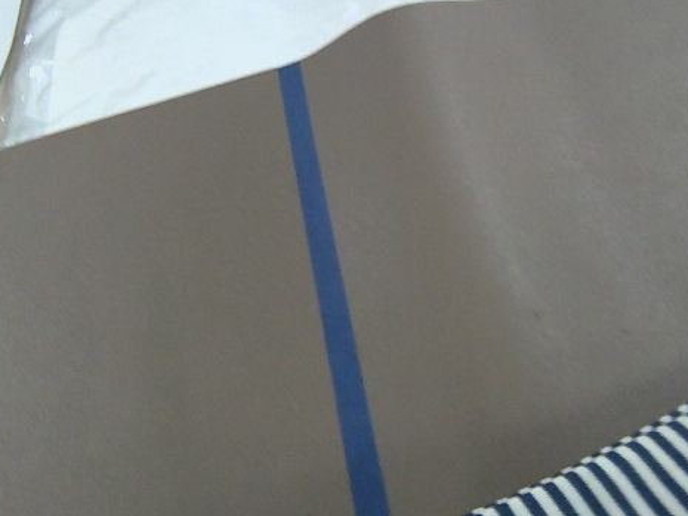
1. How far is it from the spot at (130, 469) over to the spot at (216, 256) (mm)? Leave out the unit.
78
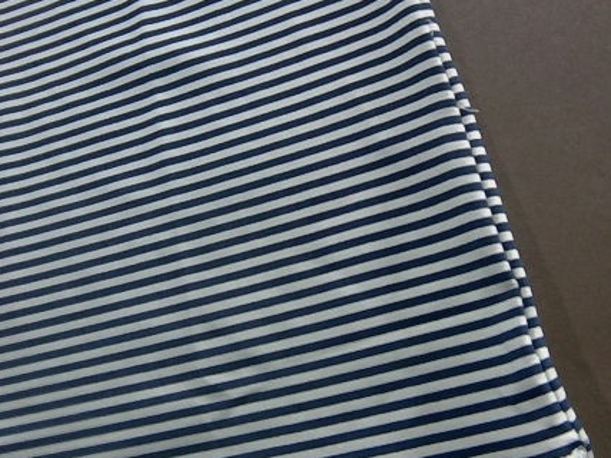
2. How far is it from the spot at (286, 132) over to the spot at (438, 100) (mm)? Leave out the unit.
59
